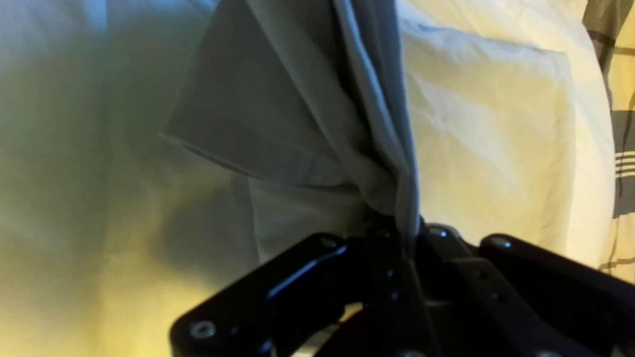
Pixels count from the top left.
Operator: The surface at <574, 37> or the surface at <0, 267>, farther from camera?
Robot: The surface at <574, 37>.
Operator: What distance separates the surface at <372, 201> from the surface at <34, 148> (m)?
Robot: Roughly 0.147 metres.
Operator: At what distance from the camera does the surface at <27, 302> appear (m)?
Robot: Roughly 0.172 metres.
